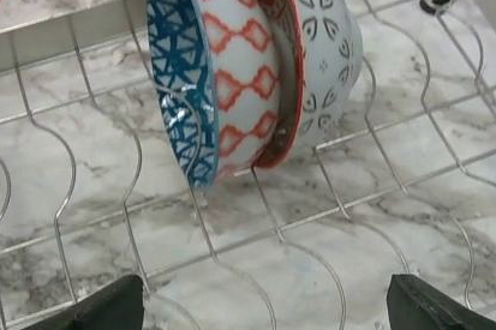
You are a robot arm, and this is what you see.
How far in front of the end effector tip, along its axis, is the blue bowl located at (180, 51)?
I'd say 18.0 cm.
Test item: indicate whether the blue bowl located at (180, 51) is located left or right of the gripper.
My answer: left.
